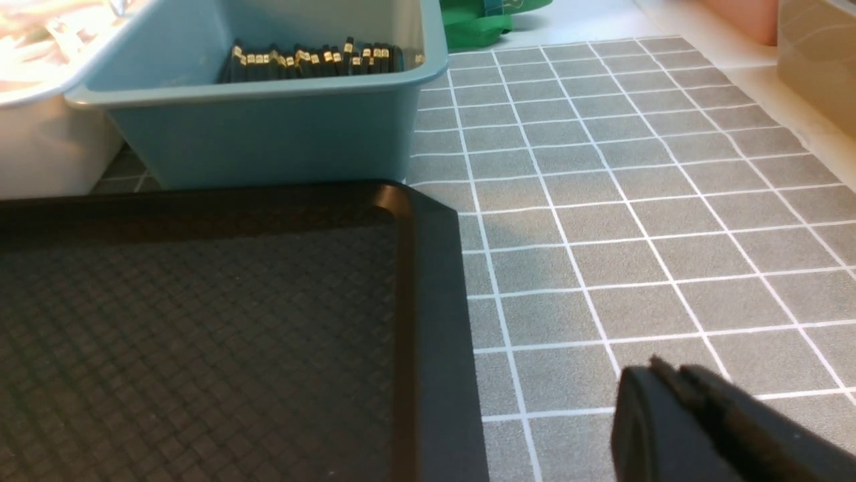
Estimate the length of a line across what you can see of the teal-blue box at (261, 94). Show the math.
Actual size ≈ 20.2 cm
Opposite edges: (67, 94), (418, 94)
Apparent size = 418 - 67 = 351 px
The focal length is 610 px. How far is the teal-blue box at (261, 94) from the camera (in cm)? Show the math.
Distance from the camera = focal length × actual size / apparent size = 610 × 20.2 / 351 = 35.1 cm
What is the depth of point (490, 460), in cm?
26.6
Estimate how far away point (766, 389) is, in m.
0.29
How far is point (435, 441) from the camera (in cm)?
23.3
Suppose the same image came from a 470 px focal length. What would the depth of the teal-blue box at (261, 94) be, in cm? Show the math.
Distance from the camera = focal length × actual size / apparent size = 470 × 20.2 / 351 = 27.0 cm
